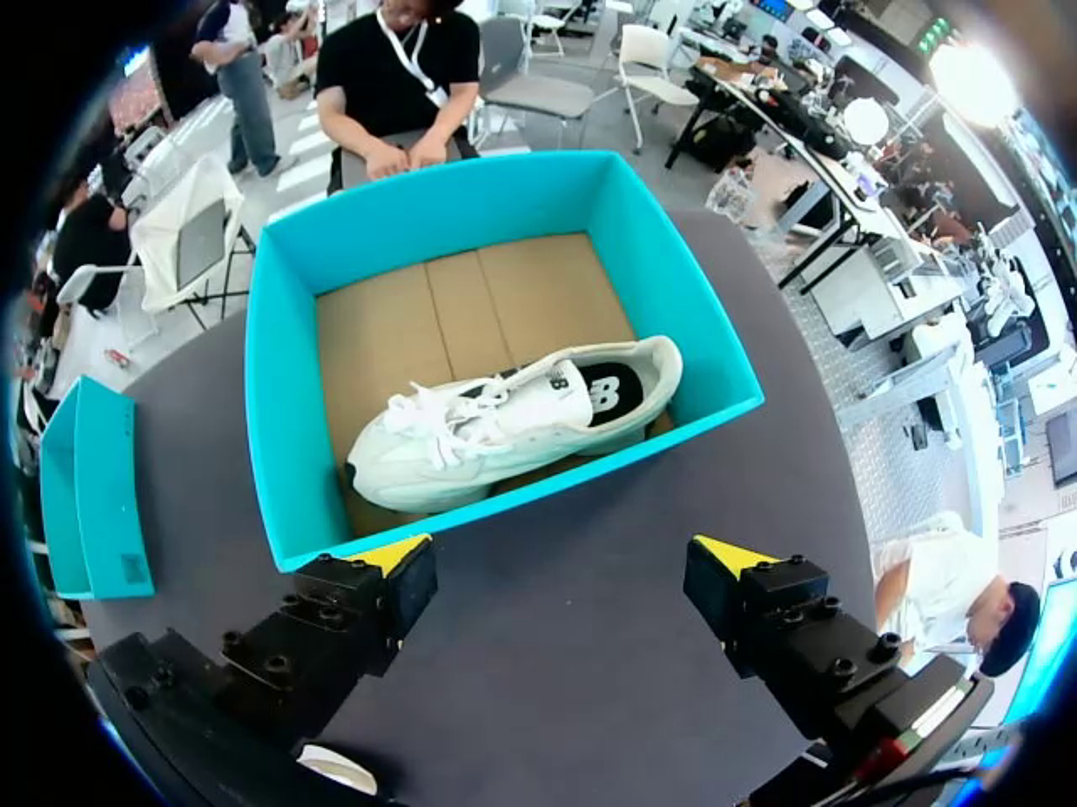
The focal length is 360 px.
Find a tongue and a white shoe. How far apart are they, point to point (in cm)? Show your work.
Tongue: pixel (551, 399), depth ≈ 25.2 cm
White shoe: pixel (431, 454), depth ≈ 24.5 cm
Offset in the image plane ≈ 9.6 cm
Depth offset = 25.2 - 24.5 = 0.7 cm
Straight-line distance = sqrt(offset in the image plane^2 + depth offset^2) = sqrt(9.6^2 + 0.7^2) = 9.6 cm
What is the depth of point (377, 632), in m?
0.064
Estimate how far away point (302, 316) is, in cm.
28.7
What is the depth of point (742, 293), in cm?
47.1
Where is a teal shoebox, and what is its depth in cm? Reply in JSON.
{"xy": [397, 222], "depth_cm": 29.5}
